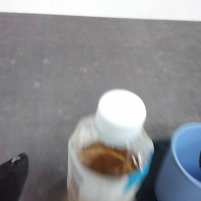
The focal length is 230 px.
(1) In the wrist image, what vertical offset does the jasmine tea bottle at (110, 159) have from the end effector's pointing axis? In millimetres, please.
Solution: 16 mm down.
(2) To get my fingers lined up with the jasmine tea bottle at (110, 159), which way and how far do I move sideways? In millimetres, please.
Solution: Around 4 mm to the left.
